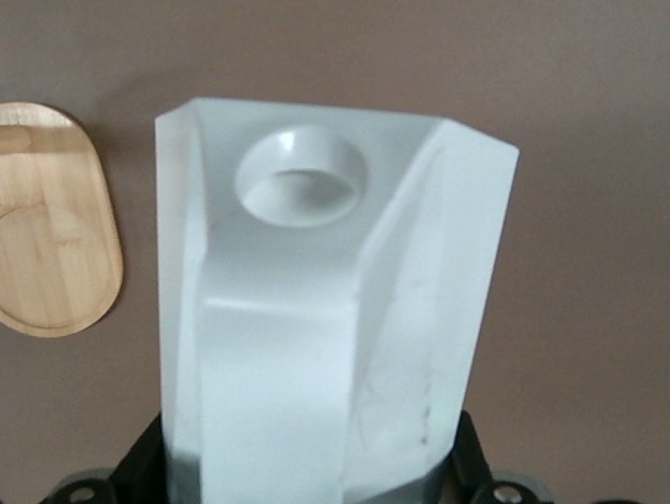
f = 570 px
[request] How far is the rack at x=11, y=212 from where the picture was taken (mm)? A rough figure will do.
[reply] The scene depth at the rack at x=11, y=212 is 523 millimetres.
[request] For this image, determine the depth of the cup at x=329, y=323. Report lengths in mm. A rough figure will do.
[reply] The camera is separated from the cup at x=329, y=323 by 85 millimetres.
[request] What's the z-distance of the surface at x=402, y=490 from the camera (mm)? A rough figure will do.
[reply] The camera is separated from the surface at x=402, y=490 by 126 millimetres.
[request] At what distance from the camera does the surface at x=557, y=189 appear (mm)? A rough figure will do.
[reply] The depth of the surface at x=557, y=189 is 573 millimetres.
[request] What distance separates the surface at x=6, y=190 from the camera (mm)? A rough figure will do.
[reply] The distance from the camera to the surface at x=6, y=190 comes out to 518 millimetres.
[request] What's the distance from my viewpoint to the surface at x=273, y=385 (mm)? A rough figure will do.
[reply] The range from the camera to the surface at x=273, y=385 is 89 millimetres.
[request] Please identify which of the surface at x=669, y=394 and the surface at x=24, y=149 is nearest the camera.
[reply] The surface at x=669, y=394 and the surface at x=24, y=149 differ in depth, and the closer of them is the surface at x=24, y=149.
